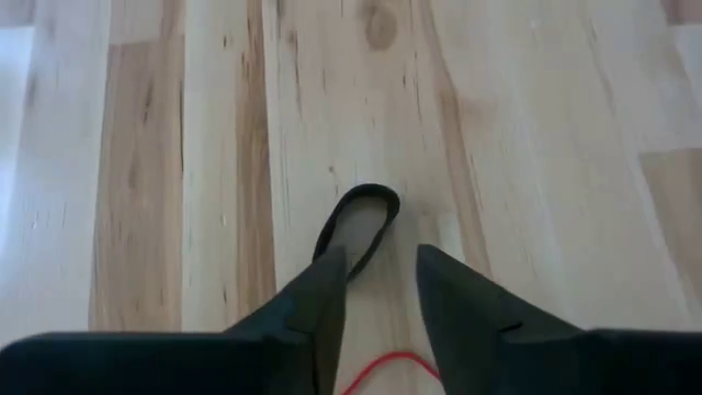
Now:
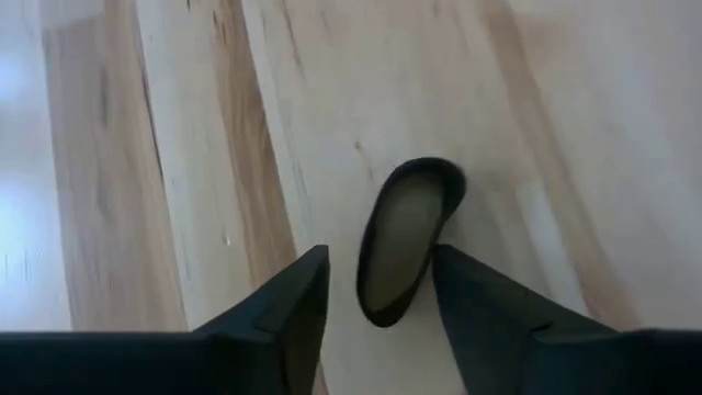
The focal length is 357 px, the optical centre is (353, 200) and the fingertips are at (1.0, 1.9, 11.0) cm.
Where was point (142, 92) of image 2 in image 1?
[178, 104]
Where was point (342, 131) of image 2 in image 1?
[322, 155]
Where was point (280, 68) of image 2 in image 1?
[284, 104]
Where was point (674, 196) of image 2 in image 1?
[547, 240]
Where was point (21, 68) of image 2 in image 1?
[85, 68]
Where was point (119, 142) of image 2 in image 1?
[154, 138]
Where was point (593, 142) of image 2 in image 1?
[499, 192]
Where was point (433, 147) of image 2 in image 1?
[385, 177]
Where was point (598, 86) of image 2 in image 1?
[509, 154]
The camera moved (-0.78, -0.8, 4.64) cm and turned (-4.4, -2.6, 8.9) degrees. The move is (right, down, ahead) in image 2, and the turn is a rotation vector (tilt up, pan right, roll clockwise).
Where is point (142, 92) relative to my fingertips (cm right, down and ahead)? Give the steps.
In image 1: (178, 104)
Lens distortion: small
Corrected for the turn = (178, 104) rotated by (4.4, 2.6, -8.9) degrees = (180, 104)
Parallax in x = 180 - 142 = 38 px
Pixels from centre = 180 - 353 = -173 px
Depth = (focal length × move right - pixels from centre × move ahead) / parallax = (357 × (-0.78) - (-173) × 4.64) / 38 = (-278.46 - (-802.72)) / 38 = 524.26 / 38 = 13.8 cm
Right of the camera = (x - centre x) × depth / focal length = (142 - 353) × 13.8 / 357 = -8.2 cm
Down from the camera = (y - centre y) × depth / focal length = (92 - 200) × 13.8 / 357 = -4.2 cm
Offset = (right, down, depth) - fingertips = (-8.2, -4.2, 13.8) - (1.0, 1.9, 11.0) = (-9.2, -6.1, 2.8) cm
Between the fingers? no
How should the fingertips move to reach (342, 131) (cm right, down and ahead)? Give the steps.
In image 1: (322, 155)
Lens distortion: small
Corrected for the turn = (322, 155) rotated by (4.4, 2.6, -8.9) degrees = (329, 131)
Parallax in x = 329 - 342 = -13 px
Pixels from centre = 329 - 353 = -24 px
Depth = (focal length × move right - pixels from centre × move ahead) / parallax = (357 × (-0.78) - (-24) × 4.64) / (-13) = (-278.46 - (-111.36)) / (-13) = -167.1 / (-13) = 12.9 cm
Right of the camera = (x - centre x) × depth / focal length = (342 - 353) × 12.9 / 357 = -0.4 cm
Down from the camera = (y - centre y) × depth / focal length = (131 - 200) × 12.9 / 357 = -2.5 cm
Offset = (right, down, depth) - fingertips = (-0.4, -2.5, 12.9) - (1.0, 1.9, 11.0) = (-1.4, -4.4, 1.9) cm
Between the fingers? no
